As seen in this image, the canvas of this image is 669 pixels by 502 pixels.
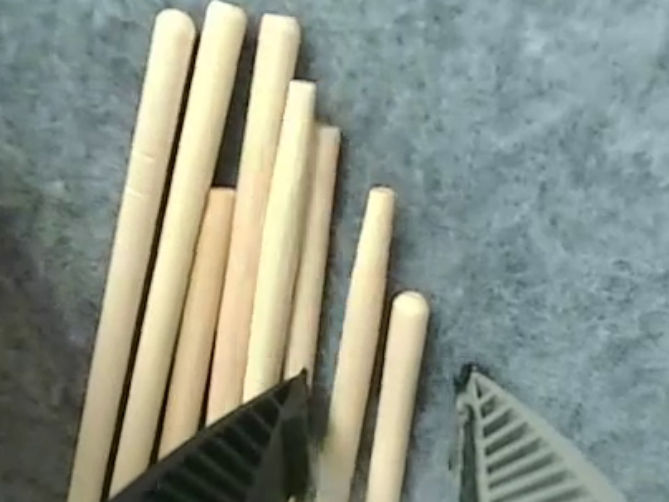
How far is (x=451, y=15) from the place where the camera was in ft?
0.341

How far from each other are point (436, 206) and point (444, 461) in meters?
0.044

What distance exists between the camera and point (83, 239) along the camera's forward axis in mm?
122

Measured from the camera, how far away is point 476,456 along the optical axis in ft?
0.342

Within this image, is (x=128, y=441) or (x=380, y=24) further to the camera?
(x=128, y=441)

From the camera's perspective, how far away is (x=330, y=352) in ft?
0.397

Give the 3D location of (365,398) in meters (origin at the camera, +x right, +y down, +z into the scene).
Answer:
(0.005, 0.024, 0.121)

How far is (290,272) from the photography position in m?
0.114

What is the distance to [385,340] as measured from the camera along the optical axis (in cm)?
12.0

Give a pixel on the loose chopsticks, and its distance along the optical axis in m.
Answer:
[247, 262], 0.115 m

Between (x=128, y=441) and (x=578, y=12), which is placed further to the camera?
(x=128, y=441)

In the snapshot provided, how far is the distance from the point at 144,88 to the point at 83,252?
30 millimetres

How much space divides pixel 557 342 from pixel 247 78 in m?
0.062

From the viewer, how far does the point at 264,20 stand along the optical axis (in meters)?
0.106

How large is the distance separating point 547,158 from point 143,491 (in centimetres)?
7.3

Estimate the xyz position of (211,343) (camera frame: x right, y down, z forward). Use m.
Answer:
(-0.020, 0.015, 0.121)

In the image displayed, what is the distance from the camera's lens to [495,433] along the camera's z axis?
0.108 metres
